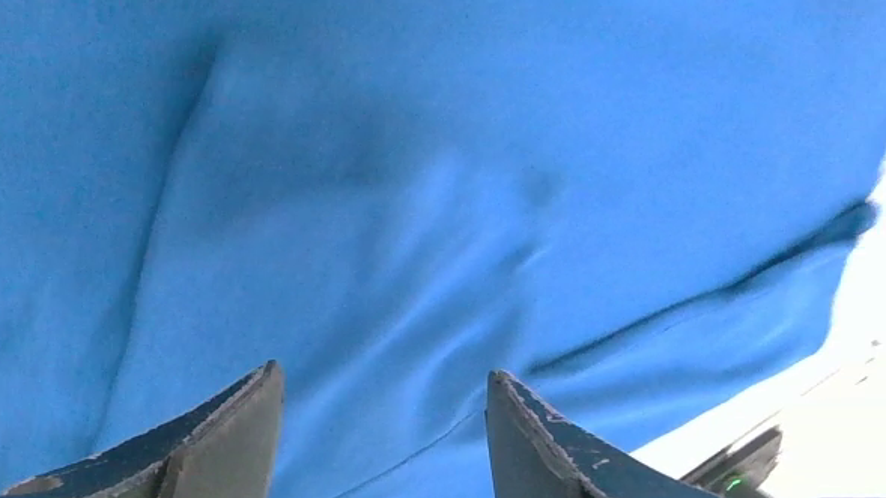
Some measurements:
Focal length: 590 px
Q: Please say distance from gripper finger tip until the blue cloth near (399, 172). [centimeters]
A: 9.2
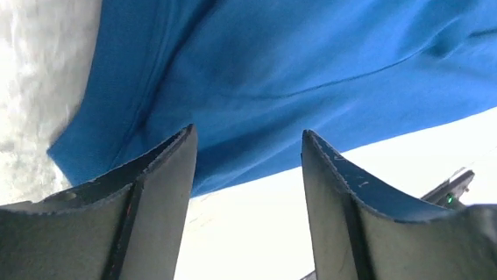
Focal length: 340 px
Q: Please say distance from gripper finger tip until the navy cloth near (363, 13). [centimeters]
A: 10.2
